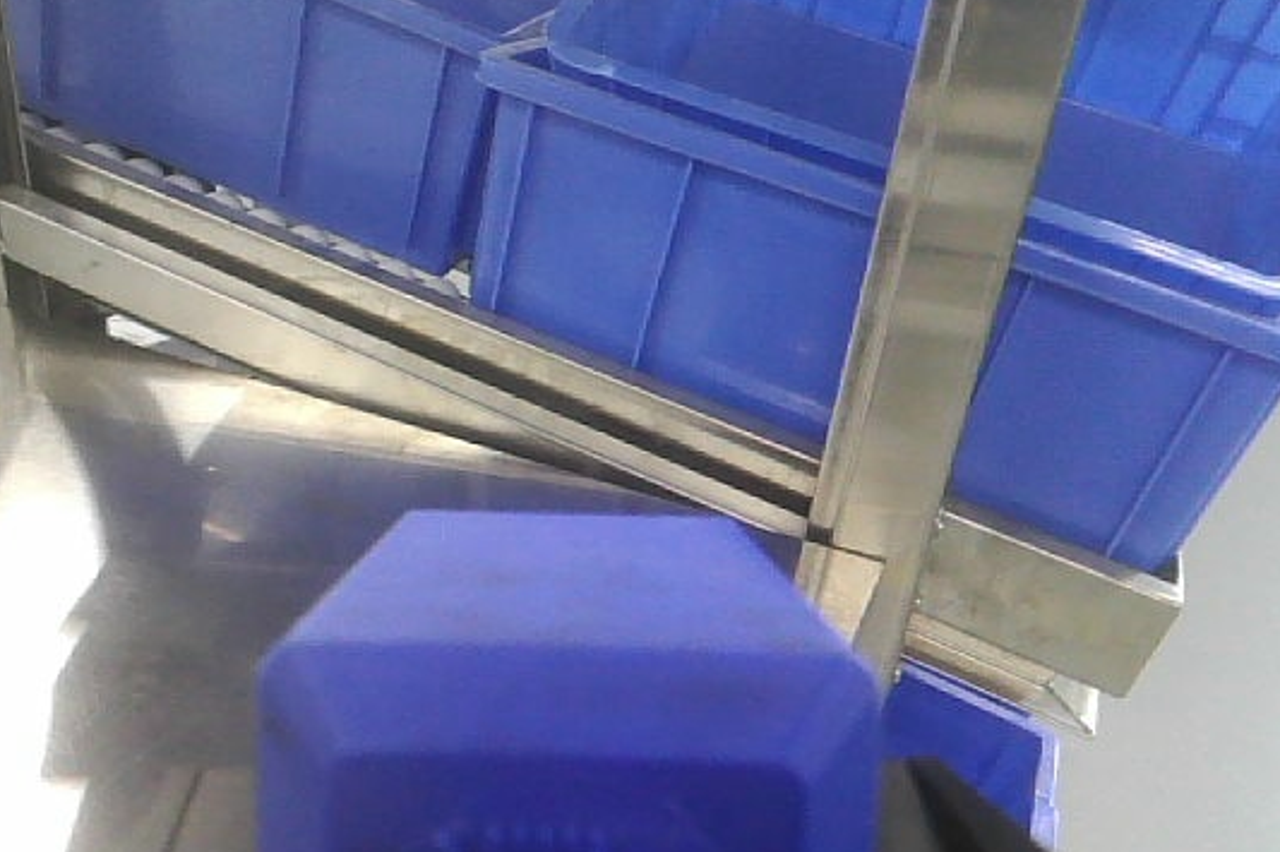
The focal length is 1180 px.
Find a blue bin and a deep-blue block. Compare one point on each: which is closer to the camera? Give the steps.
Blue bin: at (695, 253), depth ≈ 67.3 cm
Deep-blue block: at (546, 704), depth ≈ 7.9 cm
Compare the depths: 7.9 < 67.3
Closer: deep-blue block
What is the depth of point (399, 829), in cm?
7.6
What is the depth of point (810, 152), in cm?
62.6
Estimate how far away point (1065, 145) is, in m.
0.818
